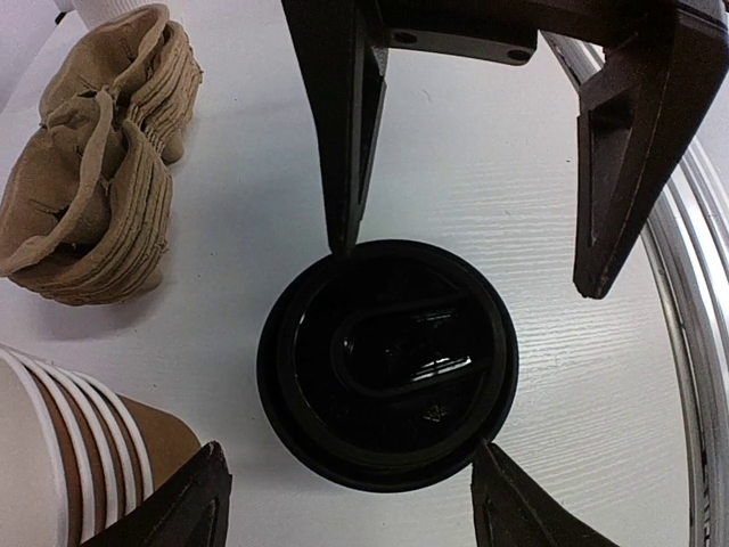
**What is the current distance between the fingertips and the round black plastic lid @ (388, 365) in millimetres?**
That's about 32 mm.

